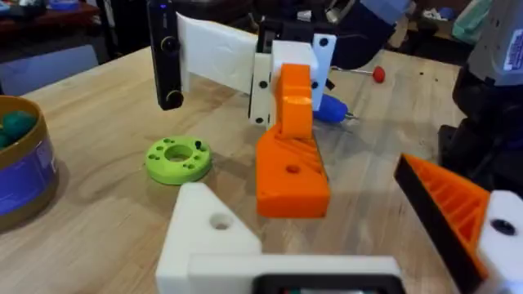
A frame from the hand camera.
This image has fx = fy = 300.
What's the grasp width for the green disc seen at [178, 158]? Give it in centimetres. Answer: About 8.6 cm across.
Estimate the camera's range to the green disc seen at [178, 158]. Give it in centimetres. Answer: 43.1 cm, roughly.
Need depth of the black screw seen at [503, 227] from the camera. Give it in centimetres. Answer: I'd say 16.1 cm.
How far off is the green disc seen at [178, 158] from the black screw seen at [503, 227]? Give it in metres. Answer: Roughly 0.368 m.
